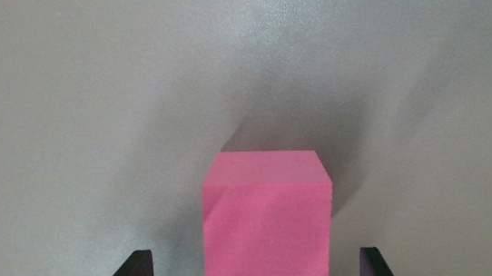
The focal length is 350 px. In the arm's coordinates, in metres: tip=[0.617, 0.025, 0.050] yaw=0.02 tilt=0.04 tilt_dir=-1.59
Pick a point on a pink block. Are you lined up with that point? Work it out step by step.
Pink block: pixel (267, 200)
Where the gripper would land: (257, 252)
Offset right in the image: about 0.006 m
Offset up in the image: about 0.027 m
Image right, in the arm's axes = (cos(yaw), sin(yaw)) = (cos(0.02), sin(0.02)) = (1.000, 0.020)
Image up, in the arm's axes = (-sin(yaw), cos(yaw)) = (-0.020, 1.000)
Move = offset right * image right + offset up * image up = 0.006 * (1.000, 0.020) + 0.027 * (-0.020, 1.000) = (0.005, 0.027) m
Goal = tip + move = (0.617, 0.025) + (0.005, 0.027) = (0.622, 0.052) m
Length of the move = sqrt(0.005^2 + 0.027^2) = 0.027 m
Lined up (within 0.02 m)? 0.027 >= 0.02, so no
